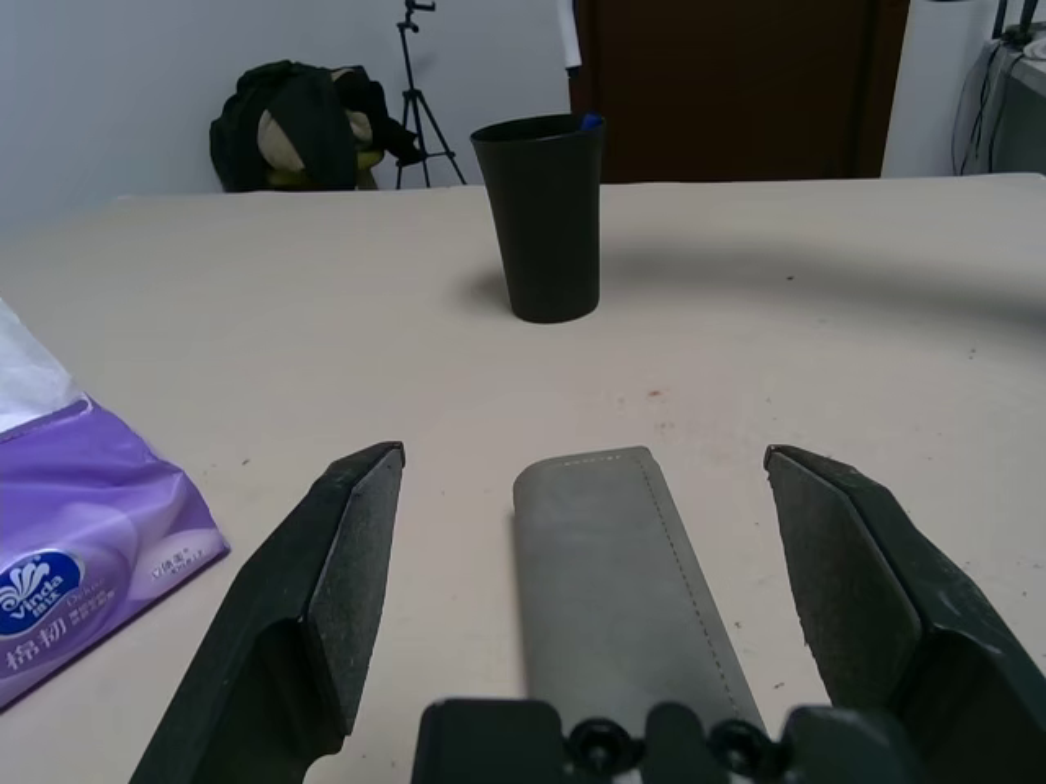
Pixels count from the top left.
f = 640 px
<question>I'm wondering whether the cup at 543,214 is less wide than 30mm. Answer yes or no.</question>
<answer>no</answer>
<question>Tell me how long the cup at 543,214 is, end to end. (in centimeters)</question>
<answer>13.4</answer>
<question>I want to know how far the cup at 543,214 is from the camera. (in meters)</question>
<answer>0.372</answer>
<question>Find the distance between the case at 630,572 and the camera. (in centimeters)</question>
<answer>19.7</answer>
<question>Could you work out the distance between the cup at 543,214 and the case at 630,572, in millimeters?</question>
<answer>238</answer>
